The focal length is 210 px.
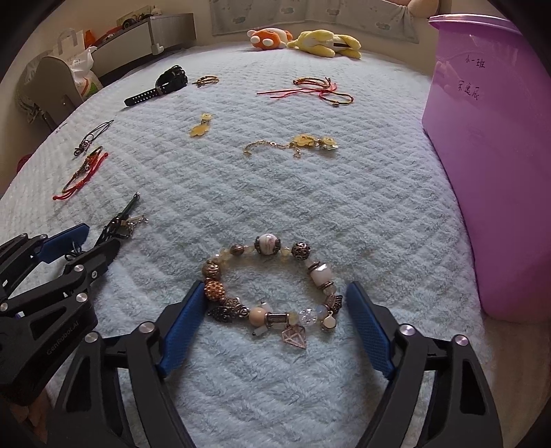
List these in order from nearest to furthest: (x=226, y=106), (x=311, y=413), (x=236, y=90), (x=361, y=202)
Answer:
(x=311, y=413) < (x=361, y=202) < (x=226, y=106) < (x=236, y=90)

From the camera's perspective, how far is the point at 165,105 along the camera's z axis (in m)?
0.25

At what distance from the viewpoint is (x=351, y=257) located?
0.12 meters

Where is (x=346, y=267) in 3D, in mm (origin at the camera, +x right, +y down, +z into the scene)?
(39, 18, 113)

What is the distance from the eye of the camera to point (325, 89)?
27.9 cm

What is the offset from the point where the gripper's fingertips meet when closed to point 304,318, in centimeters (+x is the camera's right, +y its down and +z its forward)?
(1.3, 0.4, -3.1)

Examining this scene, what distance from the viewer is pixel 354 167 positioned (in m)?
0.16

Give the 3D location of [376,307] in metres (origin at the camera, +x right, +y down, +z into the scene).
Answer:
(0.046, 0.033, 0.086)

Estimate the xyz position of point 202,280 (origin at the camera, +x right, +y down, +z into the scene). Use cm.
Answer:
(-4.1, 2.4, 10.9)

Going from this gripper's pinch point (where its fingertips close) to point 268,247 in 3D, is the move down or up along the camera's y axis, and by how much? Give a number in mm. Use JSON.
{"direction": "up", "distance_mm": 30}

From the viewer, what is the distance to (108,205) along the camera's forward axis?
13.7 cm

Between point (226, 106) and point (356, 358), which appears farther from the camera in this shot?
point (226, 106)

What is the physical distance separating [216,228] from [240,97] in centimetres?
21.6

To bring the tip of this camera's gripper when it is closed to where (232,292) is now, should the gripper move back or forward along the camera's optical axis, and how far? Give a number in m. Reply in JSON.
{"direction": "back", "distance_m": 0.023}

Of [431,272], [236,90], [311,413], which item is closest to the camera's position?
[311,413]

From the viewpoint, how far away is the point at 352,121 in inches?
8.25

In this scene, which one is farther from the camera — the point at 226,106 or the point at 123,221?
the point at 226,106

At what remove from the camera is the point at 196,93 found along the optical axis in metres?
0.27

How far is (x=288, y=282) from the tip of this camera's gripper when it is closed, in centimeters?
2.4

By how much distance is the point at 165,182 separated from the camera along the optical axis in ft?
0.49

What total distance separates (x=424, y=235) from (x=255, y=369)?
0.14 meters

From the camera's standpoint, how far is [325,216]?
13.2 cm

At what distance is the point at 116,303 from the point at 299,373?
11.1cm

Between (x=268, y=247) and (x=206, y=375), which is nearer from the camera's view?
(x=206, y=375)

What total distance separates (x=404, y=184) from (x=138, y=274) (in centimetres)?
20.8

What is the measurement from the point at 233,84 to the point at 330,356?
378 mm

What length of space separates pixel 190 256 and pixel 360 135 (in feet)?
0.64
